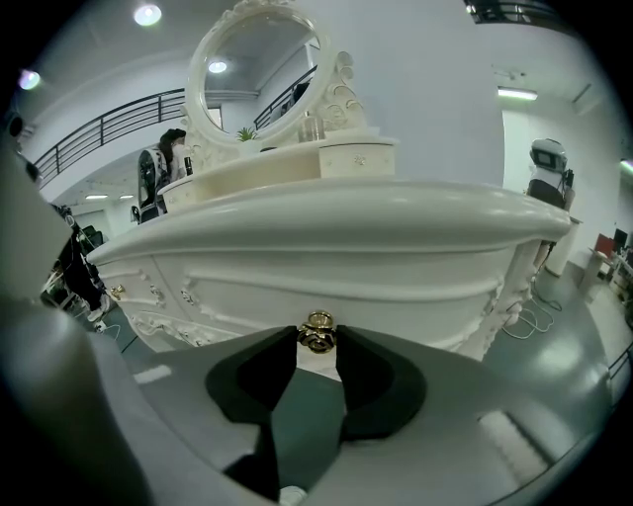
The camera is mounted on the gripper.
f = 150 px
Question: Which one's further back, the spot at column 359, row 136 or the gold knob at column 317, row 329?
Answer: The farther one is the spot at column 359, row 136.

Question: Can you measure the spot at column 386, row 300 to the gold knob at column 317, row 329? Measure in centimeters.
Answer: ~5.2 cm

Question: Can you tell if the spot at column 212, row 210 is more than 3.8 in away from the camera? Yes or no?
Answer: No

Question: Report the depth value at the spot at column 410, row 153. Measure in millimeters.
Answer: Estimated at 412 mm.

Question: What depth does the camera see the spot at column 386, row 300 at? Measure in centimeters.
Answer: Maybe 9.5 cm.

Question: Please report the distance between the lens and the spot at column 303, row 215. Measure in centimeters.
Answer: It's roughly 5.8 cm from the lens.

